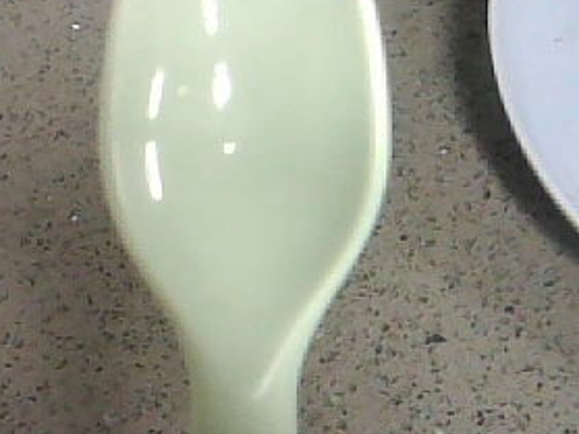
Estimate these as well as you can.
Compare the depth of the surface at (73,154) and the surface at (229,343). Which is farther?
the surface at (73,154)
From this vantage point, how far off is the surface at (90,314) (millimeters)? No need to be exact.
311 millimetres
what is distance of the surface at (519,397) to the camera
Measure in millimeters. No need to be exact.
291 millimetres
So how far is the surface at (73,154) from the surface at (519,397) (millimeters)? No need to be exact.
161 millimetres
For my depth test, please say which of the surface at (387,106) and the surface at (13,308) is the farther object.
the surface at (13,308)
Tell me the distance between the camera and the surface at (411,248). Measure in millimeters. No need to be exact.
313 millimetres
